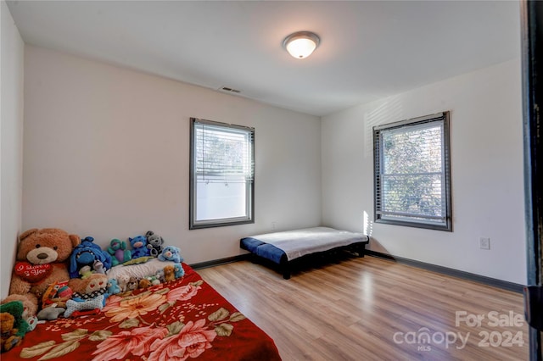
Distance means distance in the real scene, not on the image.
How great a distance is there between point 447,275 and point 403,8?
3.02m

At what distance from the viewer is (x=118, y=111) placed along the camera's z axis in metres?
2.86

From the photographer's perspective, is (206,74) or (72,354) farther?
(206,74)

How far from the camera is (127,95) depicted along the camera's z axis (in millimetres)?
2918

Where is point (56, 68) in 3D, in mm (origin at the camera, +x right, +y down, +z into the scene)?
(-2158, -1128, 2541)

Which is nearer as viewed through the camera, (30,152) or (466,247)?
(30,152)

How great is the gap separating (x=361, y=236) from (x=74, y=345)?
353 cm

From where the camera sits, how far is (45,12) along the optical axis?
199 cm

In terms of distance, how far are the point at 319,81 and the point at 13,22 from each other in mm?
2974

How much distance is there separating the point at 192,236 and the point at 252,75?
7.18 feet

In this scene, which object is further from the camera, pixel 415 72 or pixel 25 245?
pixel 415 72

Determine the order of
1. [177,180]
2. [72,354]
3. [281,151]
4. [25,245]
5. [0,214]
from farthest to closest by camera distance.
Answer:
[281,151], [177,180], [25,245], [0,214], [72,354]

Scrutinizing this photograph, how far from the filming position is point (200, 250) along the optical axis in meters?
3.42

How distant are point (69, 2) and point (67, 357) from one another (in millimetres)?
2385

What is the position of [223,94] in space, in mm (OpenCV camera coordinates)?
(-693, -1244, 3658)

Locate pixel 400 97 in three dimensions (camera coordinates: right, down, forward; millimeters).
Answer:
(1883, -1216, 3686)

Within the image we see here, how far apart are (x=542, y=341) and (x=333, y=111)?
4.59 meters

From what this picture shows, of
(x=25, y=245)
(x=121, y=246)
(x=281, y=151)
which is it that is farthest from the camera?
(x=281, y=151)

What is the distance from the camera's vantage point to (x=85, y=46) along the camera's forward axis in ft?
8.02

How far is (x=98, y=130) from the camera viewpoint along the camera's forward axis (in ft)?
9.00

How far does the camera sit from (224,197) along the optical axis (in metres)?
3.71

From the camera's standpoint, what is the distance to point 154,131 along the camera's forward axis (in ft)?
10.1

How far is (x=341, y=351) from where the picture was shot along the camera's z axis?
178 centimetres
